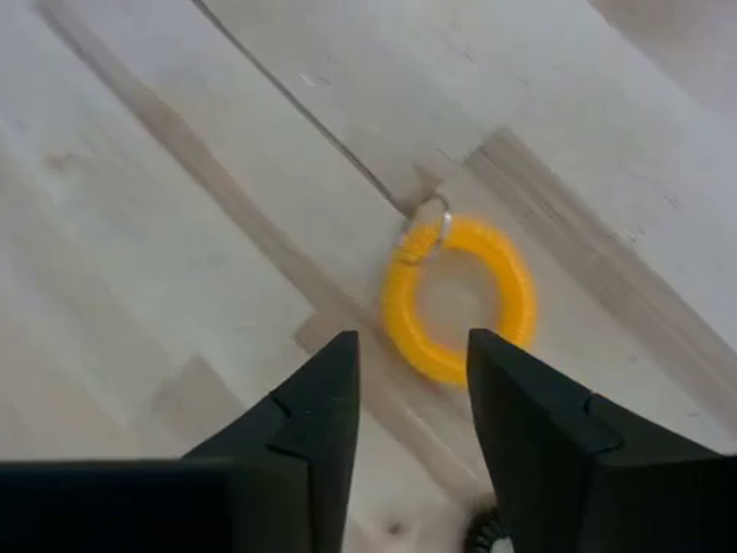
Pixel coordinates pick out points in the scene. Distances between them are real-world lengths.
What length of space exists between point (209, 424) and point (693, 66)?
0.209m

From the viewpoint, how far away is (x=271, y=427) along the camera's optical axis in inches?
2.55

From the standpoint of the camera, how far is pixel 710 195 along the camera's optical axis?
0.515ft

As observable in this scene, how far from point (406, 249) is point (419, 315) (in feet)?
0.078

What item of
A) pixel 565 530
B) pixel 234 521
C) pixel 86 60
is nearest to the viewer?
pixel 234 521

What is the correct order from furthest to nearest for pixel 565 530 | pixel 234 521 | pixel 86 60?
pixel 86 60 → pixel 565 530 → pixel 234 521

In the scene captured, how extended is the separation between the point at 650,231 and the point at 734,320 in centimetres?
4.0

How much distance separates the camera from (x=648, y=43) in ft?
0.513

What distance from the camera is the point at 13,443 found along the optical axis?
208 mm

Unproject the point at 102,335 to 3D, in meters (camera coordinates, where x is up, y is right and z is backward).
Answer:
(-0.023, -0.104, -0.197)

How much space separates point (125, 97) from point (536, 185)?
154 mm

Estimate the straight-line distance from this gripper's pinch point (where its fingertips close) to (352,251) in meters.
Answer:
0.076

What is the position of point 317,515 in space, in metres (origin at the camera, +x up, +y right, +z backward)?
(-0.030, -0.006, -0.063)

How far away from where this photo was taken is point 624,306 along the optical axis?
16.4 cm

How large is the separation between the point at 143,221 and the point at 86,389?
7.2 cm

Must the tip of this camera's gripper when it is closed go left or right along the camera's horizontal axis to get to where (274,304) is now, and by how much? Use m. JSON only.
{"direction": "left", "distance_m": 0.047}

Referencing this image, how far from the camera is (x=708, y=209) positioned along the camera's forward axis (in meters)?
0.157

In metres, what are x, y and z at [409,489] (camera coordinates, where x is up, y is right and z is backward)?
(-0.077, 0.015, -0.181)

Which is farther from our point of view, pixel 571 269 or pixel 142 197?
pixel 142 197

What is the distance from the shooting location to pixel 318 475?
63mm

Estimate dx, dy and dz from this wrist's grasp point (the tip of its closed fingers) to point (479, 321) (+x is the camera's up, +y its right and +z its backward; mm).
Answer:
(2, 26, -63)

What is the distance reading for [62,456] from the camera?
0.204m

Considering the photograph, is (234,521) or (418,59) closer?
(234,521)

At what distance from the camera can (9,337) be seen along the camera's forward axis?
8.05 inches

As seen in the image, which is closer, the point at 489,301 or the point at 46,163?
the point at 489,301

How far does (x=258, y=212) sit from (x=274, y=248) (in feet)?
0.046

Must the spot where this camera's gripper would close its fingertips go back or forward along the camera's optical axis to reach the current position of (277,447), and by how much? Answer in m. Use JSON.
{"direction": "back", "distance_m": 0.050}
